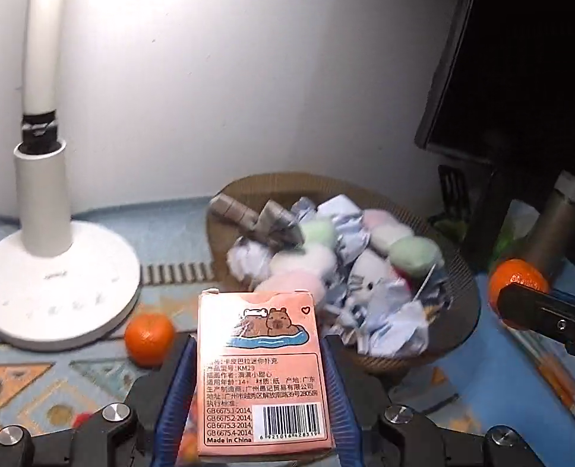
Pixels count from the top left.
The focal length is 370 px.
(1) Can the camera see the pink card box right now? (yes/no)
Solution: yes
(2) Give me the range from the camera to the spot at pixel (193, 240).
Solution: 15.3 in
(3) Any idea how far the spot at pixel (484, 216) is from the spot at pixel (144, 89)?
Solution: 17.6 in
(4) Point to the woven basket. (Use "skip" if it's out of view.)
Solution: (306, 184)
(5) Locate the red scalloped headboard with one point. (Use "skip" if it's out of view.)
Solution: skip
